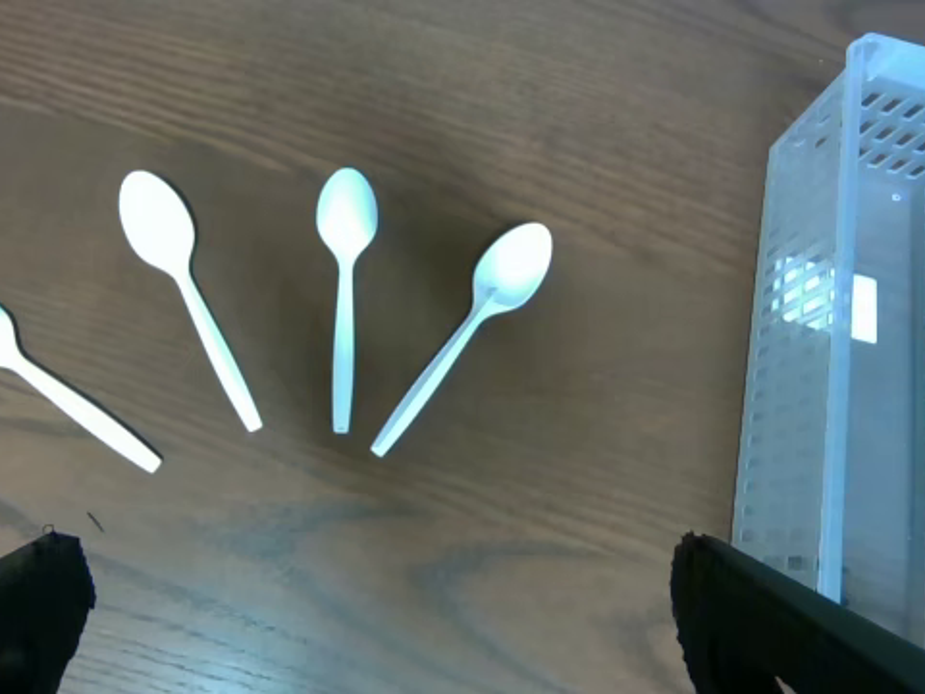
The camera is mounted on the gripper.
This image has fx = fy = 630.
The plastic spoon at (157, 218): how far in front of the fingers, along the direction the hand points (cm)? -> 29.0 cm.
Identify whether the plastic spoon at (157, 218) is left or right of the gripper in the image. -> Left.
